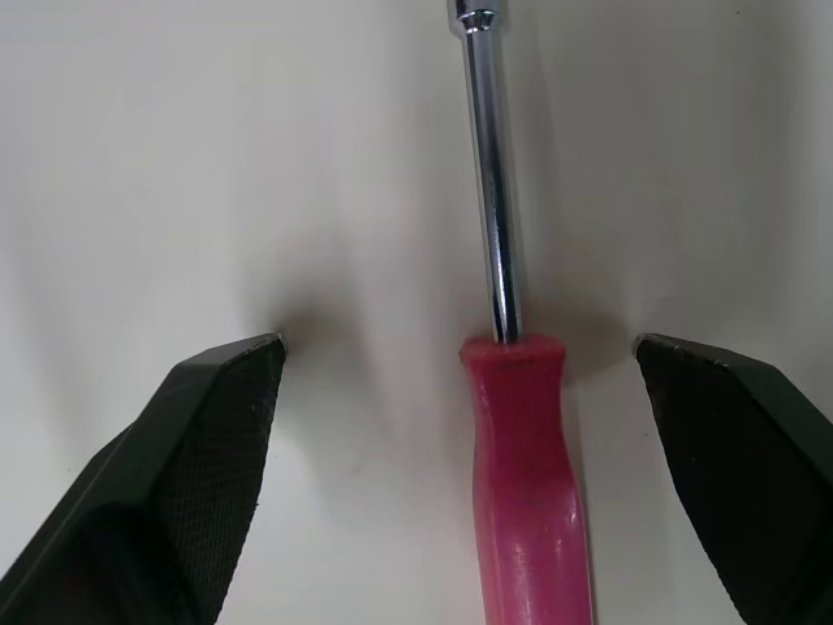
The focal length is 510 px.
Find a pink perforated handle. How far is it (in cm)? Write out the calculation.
Location: (527, 498)
Opposite edges: (474, 486), (574, 478)
Apparent size = √((574 - 474)² + (486 - 478)²) = 100 px
True size ≈ 1.8 cm
Distance = focal length · true size / apparent size = 510 · 1.8 / 100 = 9.2 cm
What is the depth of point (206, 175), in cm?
9.6
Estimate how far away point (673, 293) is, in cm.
9.9
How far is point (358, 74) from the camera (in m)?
0.093
